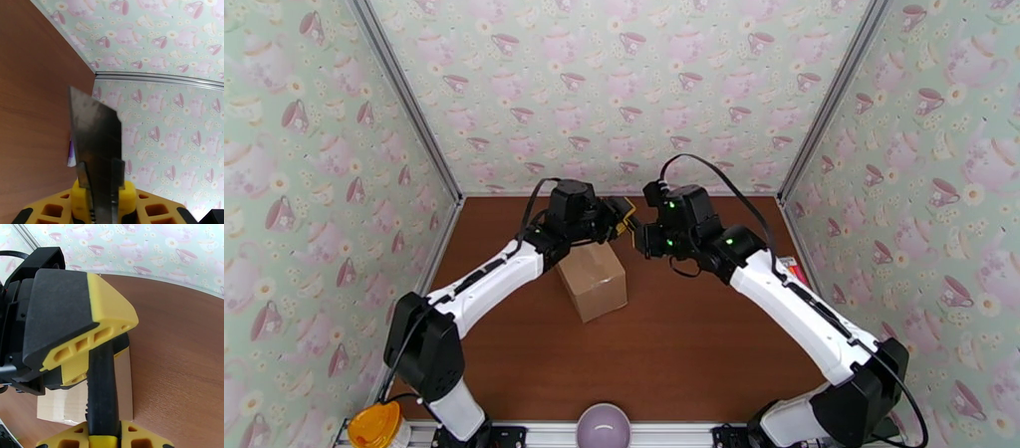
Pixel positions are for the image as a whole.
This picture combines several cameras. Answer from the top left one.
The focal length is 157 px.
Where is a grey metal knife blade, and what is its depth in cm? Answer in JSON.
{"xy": [95, 144], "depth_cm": 6.5}
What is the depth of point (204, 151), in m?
0.57
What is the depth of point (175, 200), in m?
0.56
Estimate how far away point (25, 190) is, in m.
0.34
